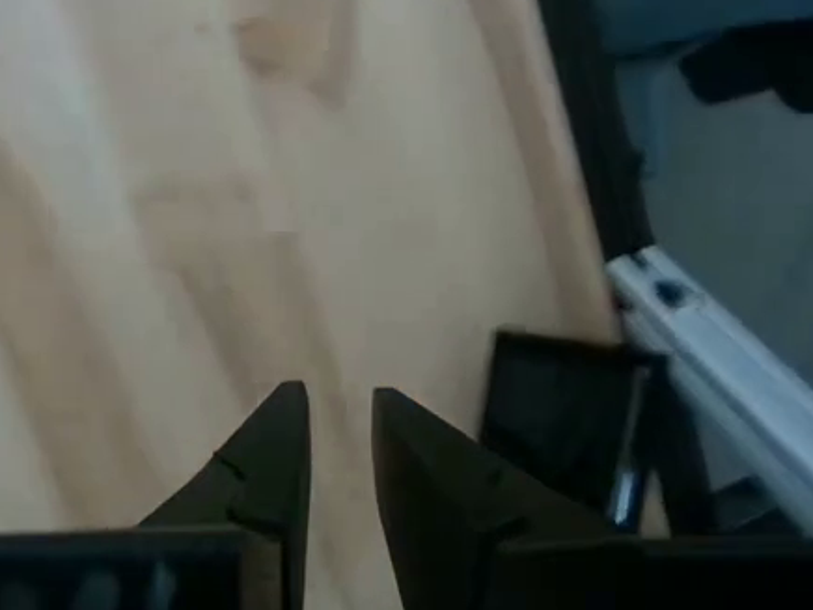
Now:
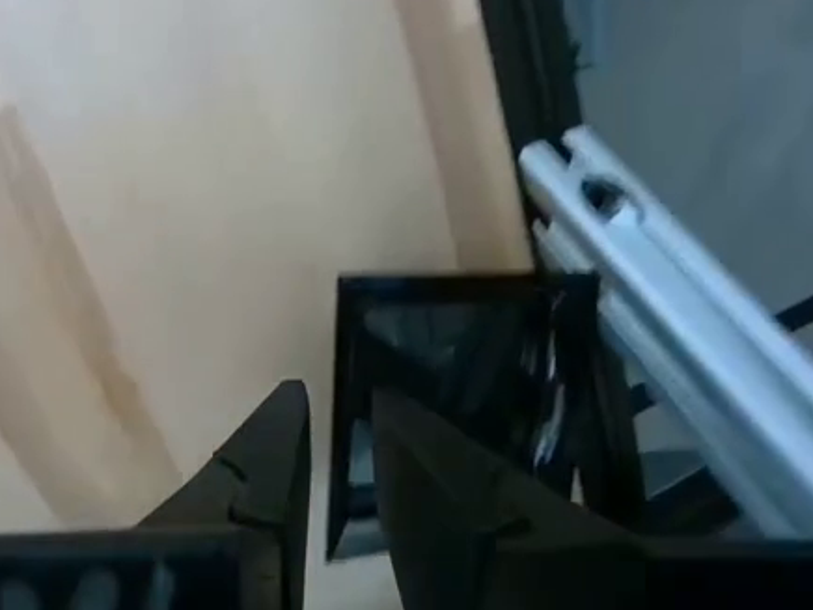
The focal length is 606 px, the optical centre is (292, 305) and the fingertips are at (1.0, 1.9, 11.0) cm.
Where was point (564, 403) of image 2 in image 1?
[646, 447]
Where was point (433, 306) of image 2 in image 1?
[552, 358]
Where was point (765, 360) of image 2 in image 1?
[802, 410]
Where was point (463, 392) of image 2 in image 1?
[571, 431]
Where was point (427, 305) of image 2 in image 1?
[548, 357]
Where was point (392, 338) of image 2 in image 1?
[523, 381]
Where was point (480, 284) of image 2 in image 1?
[583, 349]
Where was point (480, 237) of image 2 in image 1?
[581, 315]
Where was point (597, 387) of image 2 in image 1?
[674, 436]
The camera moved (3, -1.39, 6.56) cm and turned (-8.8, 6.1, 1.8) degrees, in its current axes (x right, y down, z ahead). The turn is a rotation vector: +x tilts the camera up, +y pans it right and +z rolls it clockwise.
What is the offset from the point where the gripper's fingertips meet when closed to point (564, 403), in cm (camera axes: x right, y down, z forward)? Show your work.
In image 1: (646, 447)
Lens distortion: small
With the camera's turn undone = (646, 447) rotated by (8.8, -6.1, -1.8) degrees = (560, 337)
Shift in y = 337 - 403 = -66 px
Pixels from centre = 337 - 305 = 32 px
Depth = (focal length × move down - pixels from centre × move ahead) / shift = (606 × (-1.39) - 32 × 6.56) / (-66) = (-842.34 - 209.92) / (-66) = -1052.26 / (-66) = 15.9 cm
Right of the camera = (x - centre x) × depth / focal length = (564 - 292) × 15.9 / 606 = 7.1 cm
Down from the camera = (y - centre y) × depth / focal length = (403 - 305) × 15.9 / 606 = 2.6 cm
Offset = (right, down, depth) - fingertips = (7.1, 2.6, 15.9) - (1.0, 1.9, 11.0) = (6.1, 0.7, 4.9) cm
Between the fingers? no
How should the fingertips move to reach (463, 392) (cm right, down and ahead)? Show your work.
In image 1: (571, 431)
Lens distortion: small
With the camera's turn undone = (571, 431) rotated by (8.8, -6.1, -1.8) degrees = (494, 326)
Shift in y = 326 - 392 = -66 px
Pixels from centre = 326 - 305 = 21 px
Depth = (focal length × move down - pixels from centre × move ahead) / shift = (606 × (-1.39) - 21 × 6.56) / (-66) = (-842.34 - 137.76) / (-66) = -980.1 / (-66) = 14.8 cm
Right of the camera = (x - centre x) × depth / focal length = (463 - 292) × 14.8 / 606 = 4.2 cm
Down from the camera = (y - centre y) × depth / focal length = (392 - 305) × 14.8 / 606 = 2.1 cm
Offset = (right, down, depth) - fingertips = (4.2, 2.1, 14.8) - (1.0, 1.9, 11.0) = (3.2, 0.2, 3.8) cm
Between the fingers? no
